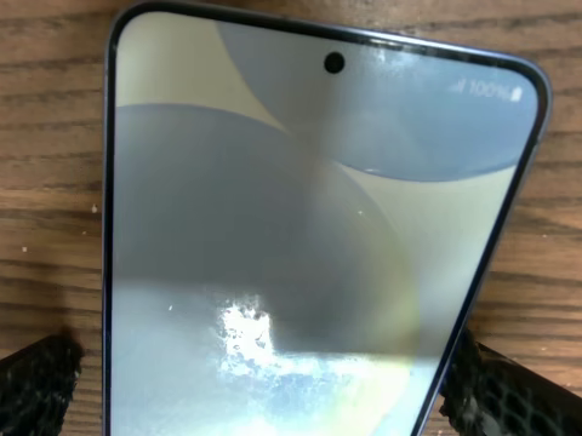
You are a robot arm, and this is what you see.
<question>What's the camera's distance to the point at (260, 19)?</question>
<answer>From the viewpoint of this photo, the point at (260, 19) is 6.8 cm away.</answer>
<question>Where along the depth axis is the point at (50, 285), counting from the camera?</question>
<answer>The range from the camera to the point at (50, 285) is 8.6 cm.</answer>
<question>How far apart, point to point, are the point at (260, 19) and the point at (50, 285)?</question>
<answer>A string stretched from the point at (260, 19) to the point at (50, 285) would measure 7.2 cm.</answer>
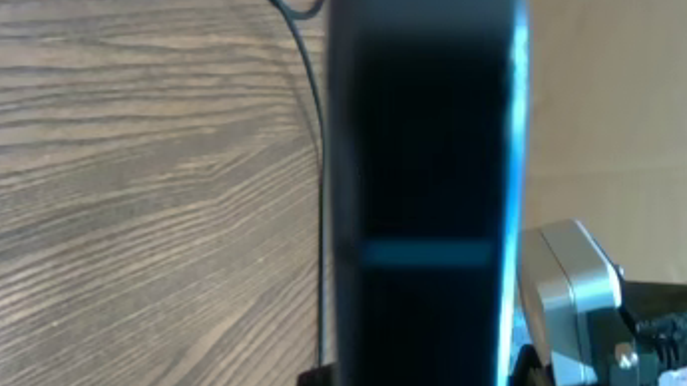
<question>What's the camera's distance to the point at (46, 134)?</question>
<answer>From the viewpoint of this photo, the point at (46, 134) is 29.8 cm away.</answer>
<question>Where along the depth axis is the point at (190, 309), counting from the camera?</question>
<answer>The range from the camera to the point at (190, 309) is 36.7 cm.</answer>
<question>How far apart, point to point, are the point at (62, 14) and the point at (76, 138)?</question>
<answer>A string stretched from the point at (62, 14) to the point at (76, 138) would measure 5.4 cm.</answer>
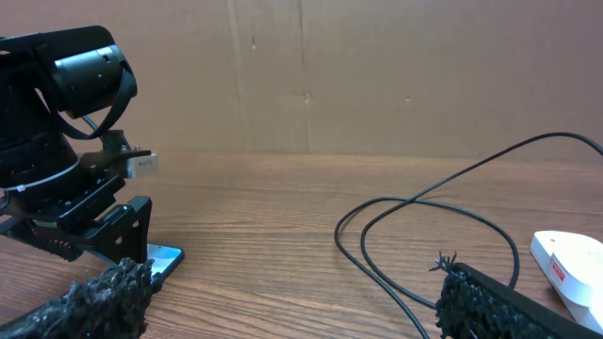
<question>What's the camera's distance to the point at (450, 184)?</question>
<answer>From the viewpoint of this photo, the point at (450, 184) is 49.2 cm away.</answer>
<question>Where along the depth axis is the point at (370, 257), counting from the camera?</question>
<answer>The range from the camera to the point at (370, 257) is 35.9 cm.</answer>
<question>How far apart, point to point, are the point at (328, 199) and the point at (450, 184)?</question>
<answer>A string stretched from the point at (328, 199) to the point at (450, 184) would measure 20.1 cm.</answer>
